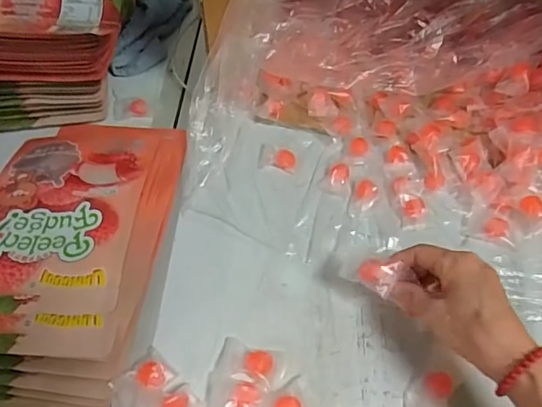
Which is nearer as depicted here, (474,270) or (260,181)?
(474,270)

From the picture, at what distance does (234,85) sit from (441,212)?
251 mm

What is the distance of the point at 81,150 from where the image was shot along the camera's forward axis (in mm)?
504

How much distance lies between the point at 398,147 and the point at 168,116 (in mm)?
273

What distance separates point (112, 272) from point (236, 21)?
0.271 meters

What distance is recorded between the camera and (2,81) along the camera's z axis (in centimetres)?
50.8

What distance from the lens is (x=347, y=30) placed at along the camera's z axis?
493mm

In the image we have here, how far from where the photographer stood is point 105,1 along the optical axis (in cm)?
58.3

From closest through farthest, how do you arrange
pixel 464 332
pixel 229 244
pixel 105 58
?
pixel 464 332 → pixel 229 244 → pixel 105 58

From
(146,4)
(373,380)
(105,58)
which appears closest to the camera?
(373,380)

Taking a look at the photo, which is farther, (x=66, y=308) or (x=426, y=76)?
(x=426, y=76)

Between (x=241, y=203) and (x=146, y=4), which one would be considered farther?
(x=146, y=4)

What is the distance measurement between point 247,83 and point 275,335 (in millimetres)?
249

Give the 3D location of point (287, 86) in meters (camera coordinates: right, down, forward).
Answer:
(0.019, -0.139, 0.558)

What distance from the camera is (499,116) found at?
503 millimetres

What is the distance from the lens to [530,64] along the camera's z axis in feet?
1.745

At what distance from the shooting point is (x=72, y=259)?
1.355ft

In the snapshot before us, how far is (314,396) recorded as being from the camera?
38.2cm

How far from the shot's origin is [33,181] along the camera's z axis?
469mm

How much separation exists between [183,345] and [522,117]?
41.8 centimetres

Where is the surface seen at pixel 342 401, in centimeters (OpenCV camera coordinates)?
(5.8, 16.1, 38.1)

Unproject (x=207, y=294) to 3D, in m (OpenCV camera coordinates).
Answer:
(-0.060, 0.086, 0.440)

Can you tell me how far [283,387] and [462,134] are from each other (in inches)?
13.49
